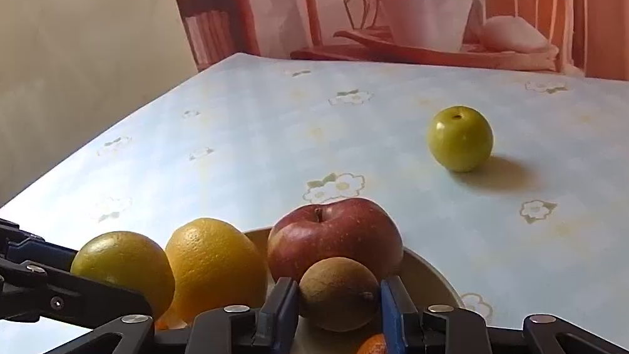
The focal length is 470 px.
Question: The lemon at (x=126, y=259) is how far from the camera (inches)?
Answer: 7.2 in

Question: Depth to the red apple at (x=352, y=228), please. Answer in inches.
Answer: 8.1 in

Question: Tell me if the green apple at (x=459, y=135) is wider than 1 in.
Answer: yes

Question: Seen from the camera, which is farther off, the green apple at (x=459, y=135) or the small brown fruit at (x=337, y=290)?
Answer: the green apple

